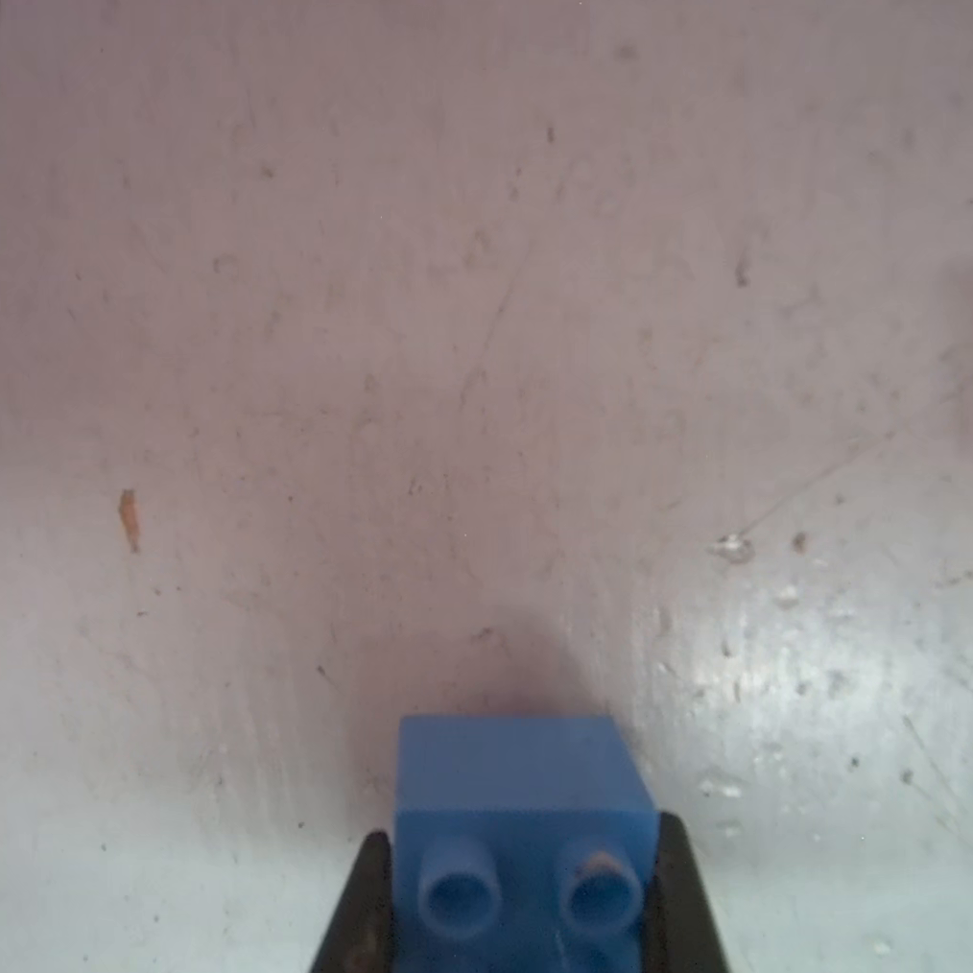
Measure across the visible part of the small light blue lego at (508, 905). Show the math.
True size: about 2.9 cm
Endpoints: (393, 905), (641, 906)
Size in the image = sqrt((641 - 393)^2 + (906 - 905)^2) = 248 px
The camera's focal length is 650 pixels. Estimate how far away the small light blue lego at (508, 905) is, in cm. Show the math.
Distance = focal length * true size / size in the image = 650 * 2.9 / 248 = 7.6 cm
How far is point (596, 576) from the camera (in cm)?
9.7
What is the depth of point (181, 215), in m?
0.094
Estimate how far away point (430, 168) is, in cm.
8.8
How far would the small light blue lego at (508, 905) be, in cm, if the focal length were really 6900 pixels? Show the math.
Distance = focal length * true size / size in the image = 6900 * 2.9 / 248 = 80.7 cm
